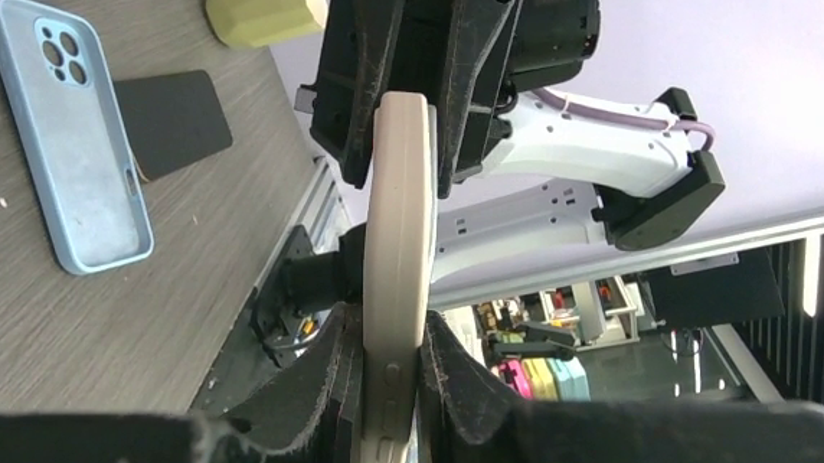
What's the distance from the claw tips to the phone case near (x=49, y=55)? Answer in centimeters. 33.3 centimeters
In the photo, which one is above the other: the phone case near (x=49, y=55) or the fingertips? the phone case near (x=49, y=55)
